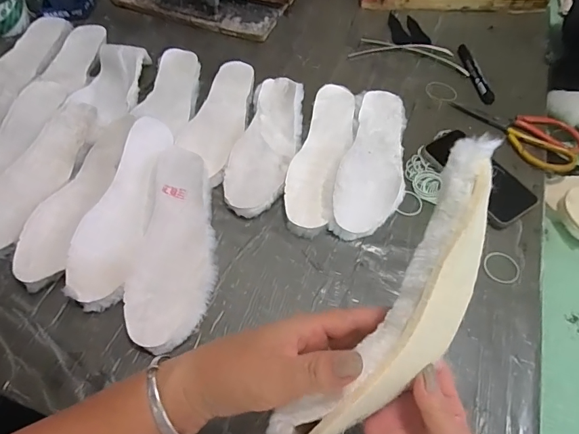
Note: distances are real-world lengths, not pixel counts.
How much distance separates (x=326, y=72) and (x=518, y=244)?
41.7 centimetres

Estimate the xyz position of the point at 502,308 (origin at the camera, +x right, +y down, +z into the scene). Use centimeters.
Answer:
(25.0, 10.7, 48.6)

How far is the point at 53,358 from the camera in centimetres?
45.1

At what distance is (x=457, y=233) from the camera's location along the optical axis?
0.790 ft

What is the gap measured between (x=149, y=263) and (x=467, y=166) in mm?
386

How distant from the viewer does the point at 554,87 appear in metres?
0.74

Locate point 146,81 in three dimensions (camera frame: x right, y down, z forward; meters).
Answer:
(-0.248, -0.235, 0.707)

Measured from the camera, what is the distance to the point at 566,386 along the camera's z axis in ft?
1.61

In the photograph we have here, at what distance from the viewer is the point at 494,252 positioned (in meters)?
0.53

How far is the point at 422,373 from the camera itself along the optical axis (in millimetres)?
294

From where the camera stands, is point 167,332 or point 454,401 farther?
point 167,332

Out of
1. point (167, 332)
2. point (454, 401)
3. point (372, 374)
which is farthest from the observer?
point (167, 332)

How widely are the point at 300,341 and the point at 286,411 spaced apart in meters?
0.04

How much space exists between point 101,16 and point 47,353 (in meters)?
0.67

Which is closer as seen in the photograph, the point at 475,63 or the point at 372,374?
the point at 372,374

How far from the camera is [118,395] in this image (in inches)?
10.77

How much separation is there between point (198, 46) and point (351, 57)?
28.4cm

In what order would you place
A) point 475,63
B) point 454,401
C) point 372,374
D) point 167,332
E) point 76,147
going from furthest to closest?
point 475,63
point 76,147
point 167,332
point 454,401
point 372,374

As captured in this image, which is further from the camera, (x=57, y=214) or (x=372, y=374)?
(x=57, y=214)

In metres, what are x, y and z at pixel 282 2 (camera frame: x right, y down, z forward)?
(-0.014, -0.416, 0.795)

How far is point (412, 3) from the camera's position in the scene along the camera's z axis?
82.2 centimetres

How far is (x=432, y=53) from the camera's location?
2.466ft

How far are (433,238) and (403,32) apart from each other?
26.44 inches
